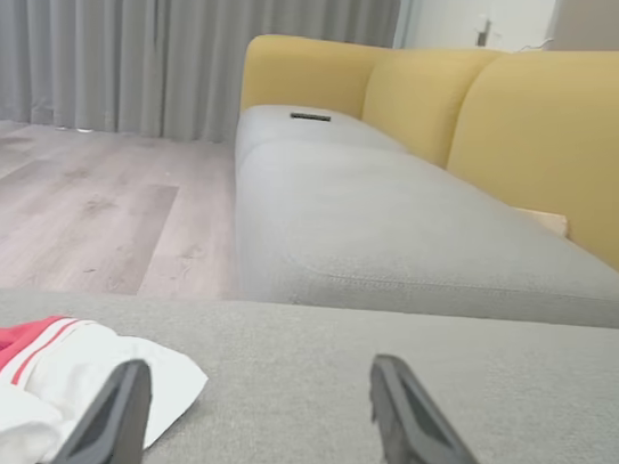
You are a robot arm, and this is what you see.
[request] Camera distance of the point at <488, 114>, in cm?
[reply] Around 160.5 centimeters
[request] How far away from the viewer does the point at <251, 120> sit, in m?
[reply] Around 2.420 meters
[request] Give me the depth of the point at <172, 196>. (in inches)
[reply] Around 93.0 inches
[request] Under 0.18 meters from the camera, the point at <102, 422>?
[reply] Yes
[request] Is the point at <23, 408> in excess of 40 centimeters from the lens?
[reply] No
